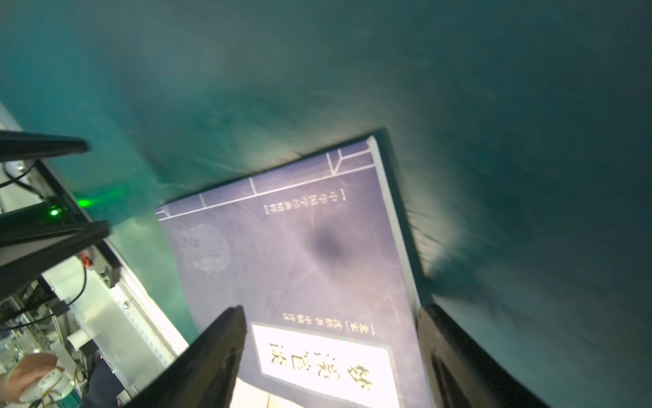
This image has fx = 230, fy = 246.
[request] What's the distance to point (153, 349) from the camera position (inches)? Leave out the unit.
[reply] 13.1
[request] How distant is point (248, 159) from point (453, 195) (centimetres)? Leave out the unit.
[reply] 10.2
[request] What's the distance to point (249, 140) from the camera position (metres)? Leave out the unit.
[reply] 0.123
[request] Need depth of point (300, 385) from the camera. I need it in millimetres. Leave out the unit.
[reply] 145
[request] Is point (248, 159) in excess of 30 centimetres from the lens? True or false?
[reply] false
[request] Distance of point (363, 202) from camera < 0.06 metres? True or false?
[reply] false
